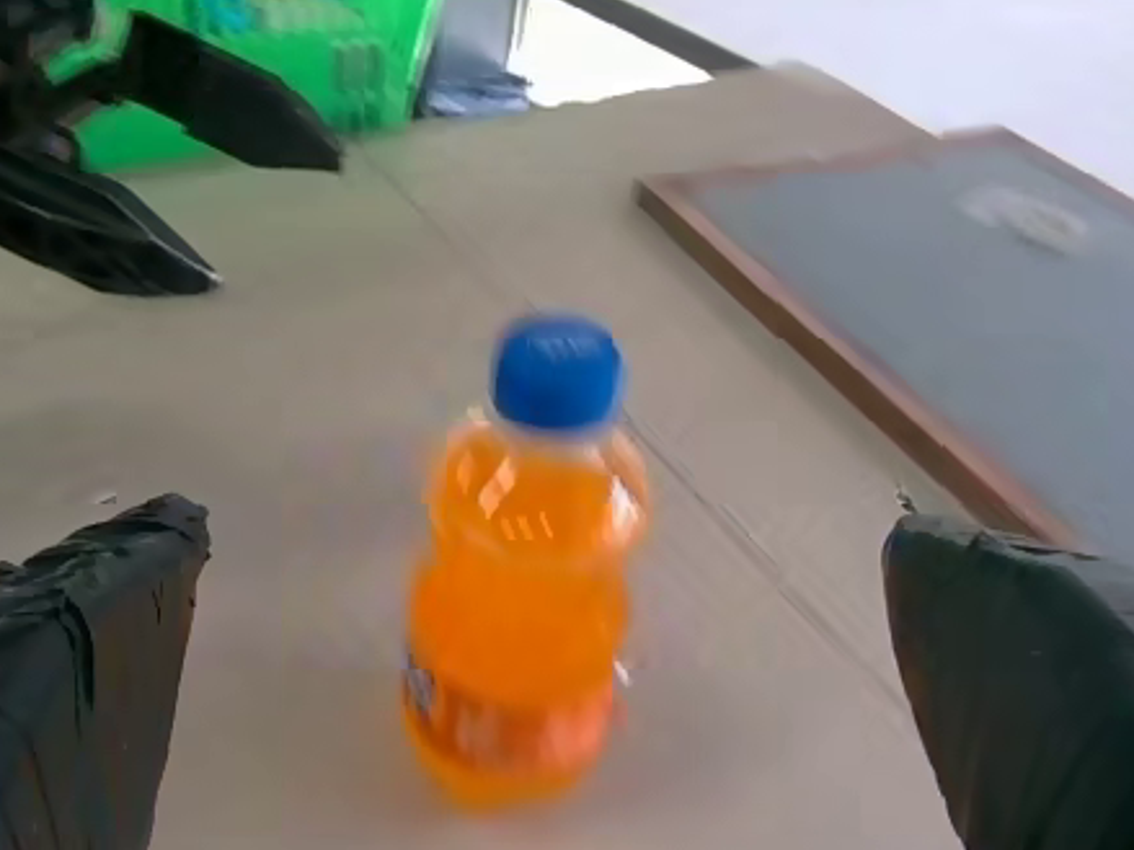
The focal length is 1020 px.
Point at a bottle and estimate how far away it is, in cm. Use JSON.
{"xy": [536, 499], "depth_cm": 22.5}
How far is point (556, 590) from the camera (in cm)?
23.2
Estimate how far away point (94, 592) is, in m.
0.078
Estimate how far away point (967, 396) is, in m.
0.418
